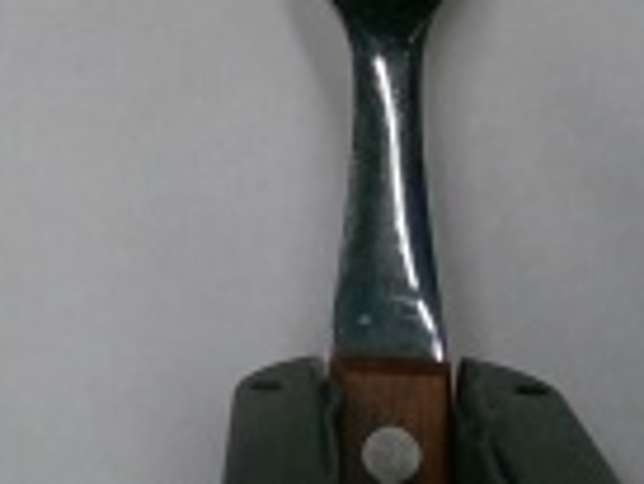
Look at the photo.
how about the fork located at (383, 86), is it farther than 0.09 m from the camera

yes

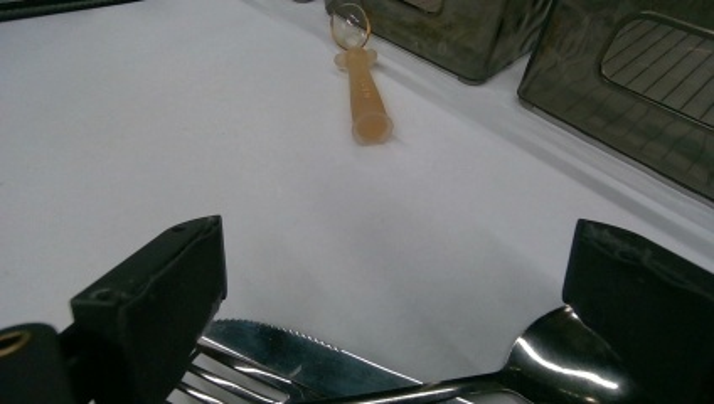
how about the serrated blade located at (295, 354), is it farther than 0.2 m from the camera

no

